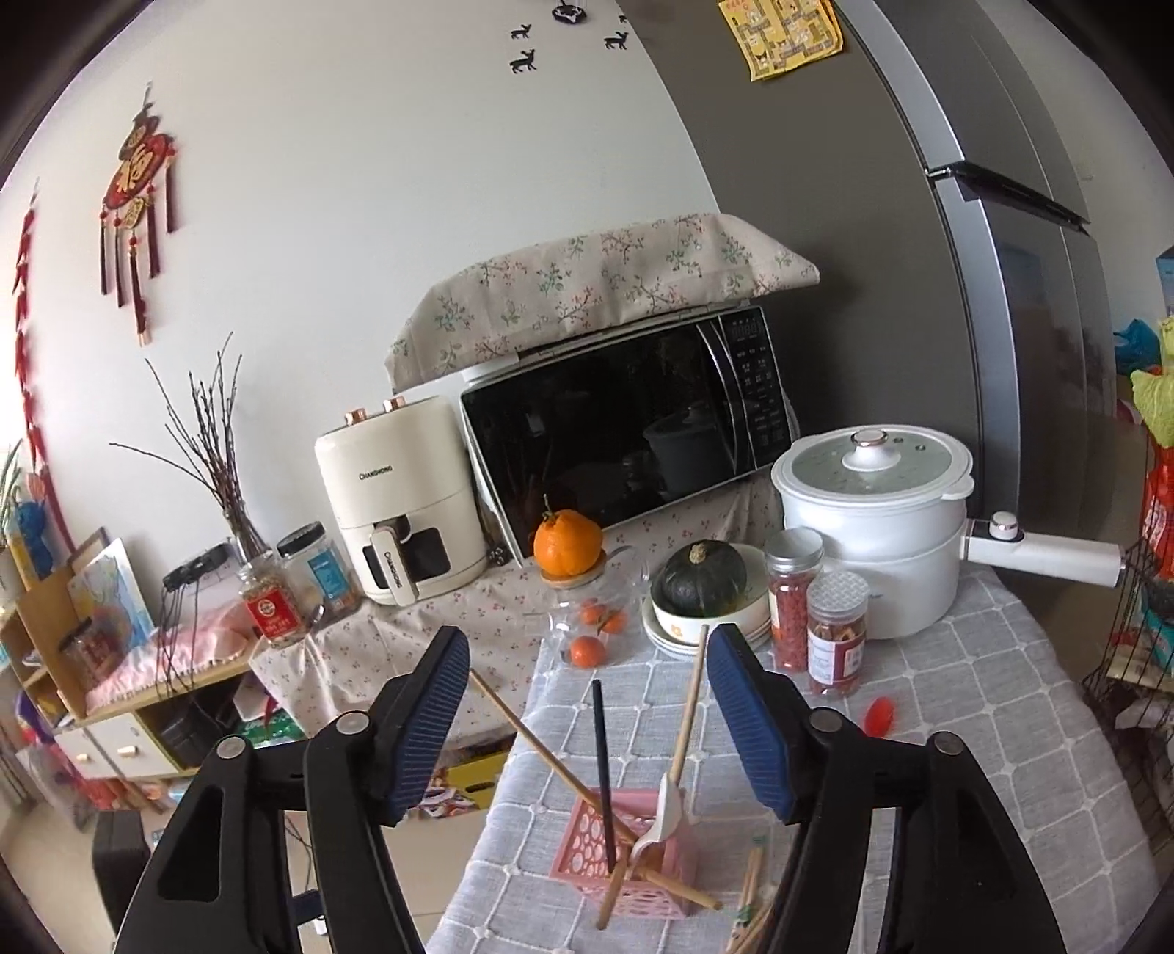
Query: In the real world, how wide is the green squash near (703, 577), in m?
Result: 0.102 meters
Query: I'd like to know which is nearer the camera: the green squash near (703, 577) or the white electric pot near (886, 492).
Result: the white electric pot
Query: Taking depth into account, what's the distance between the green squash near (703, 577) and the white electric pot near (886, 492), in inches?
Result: 8.5 inches
